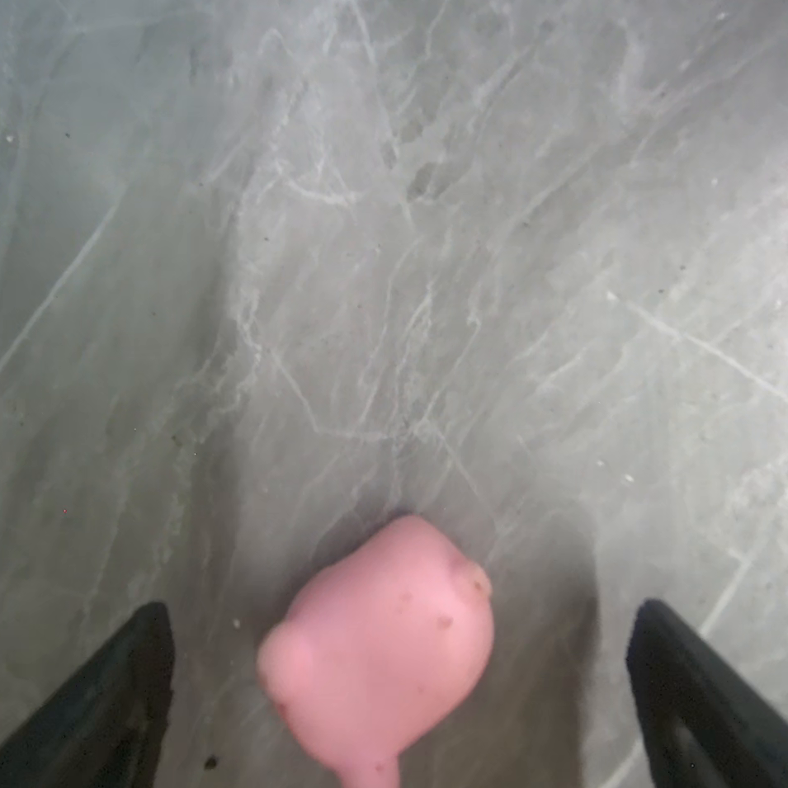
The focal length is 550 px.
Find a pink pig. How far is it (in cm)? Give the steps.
Location: (378, 651)
Endpoints: (294, 598), (451, 709)
Size in pixels = √((451 − 294)² + (709 − 598)²) = 192 px
Actual size ≈ 3.2 cm
Distance = focal length × actual size ÷ size in pixels = 550 × 3.2 ÷ 192 = 9.2 cm
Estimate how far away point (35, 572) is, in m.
0.130
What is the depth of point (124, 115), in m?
0.123
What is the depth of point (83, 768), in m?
0.069
